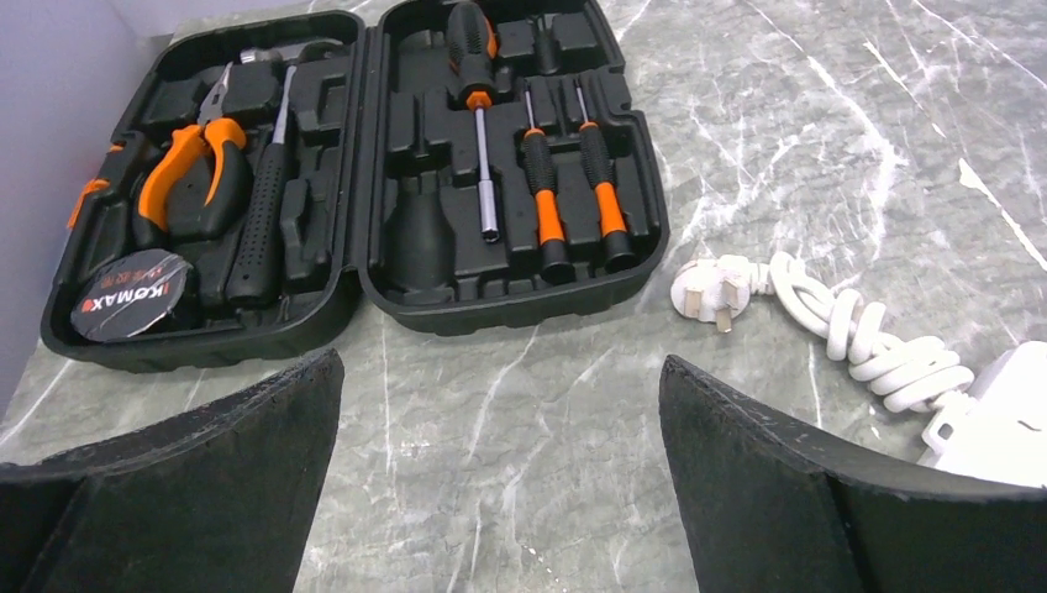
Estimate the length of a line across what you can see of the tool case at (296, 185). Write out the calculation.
Physical size ≈ 30.3 cm
Edges: (73, 215), (649, 139)
Apparent size = √((649 - 73)² + (215 - 139)²) = 581 px
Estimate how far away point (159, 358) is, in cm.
24.0
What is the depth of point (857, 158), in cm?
29.4
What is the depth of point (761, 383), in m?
0.23
